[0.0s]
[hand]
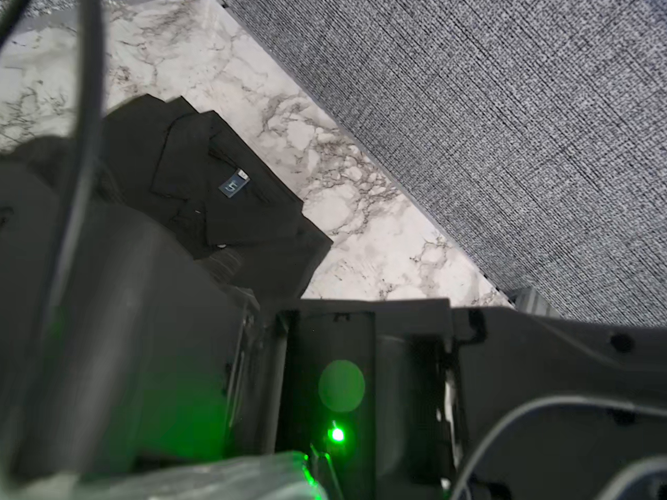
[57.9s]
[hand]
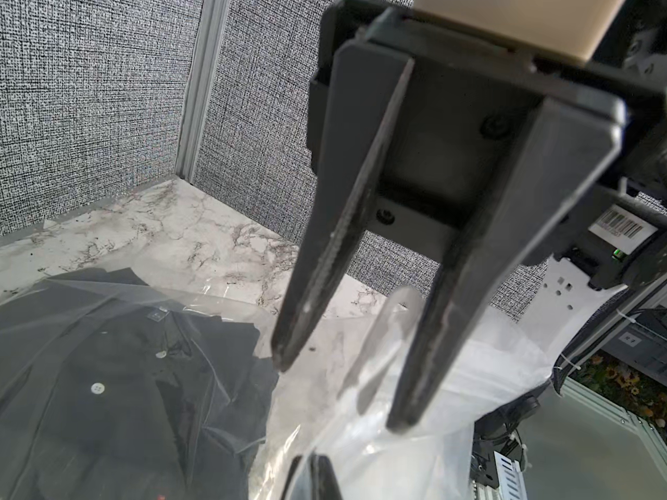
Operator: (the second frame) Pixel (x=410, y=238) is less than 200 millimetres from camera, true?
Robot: yes
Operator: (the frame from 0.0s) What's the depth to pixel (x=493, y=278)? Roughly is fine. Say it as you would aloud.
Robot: six hundred sixty millimetres
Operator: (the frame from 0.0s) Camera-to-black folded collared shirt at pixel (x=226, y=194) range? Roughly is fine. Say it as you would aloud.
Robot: three hundred eighty-five millimetres
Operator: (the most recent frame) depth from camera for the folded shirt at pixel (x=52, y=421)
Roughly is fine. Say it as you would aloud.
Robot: two hundred seventy-two millimetres
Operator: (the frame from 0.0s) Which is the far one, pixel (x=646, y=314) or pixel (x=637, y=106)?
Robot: pixel (x=646, y=314)
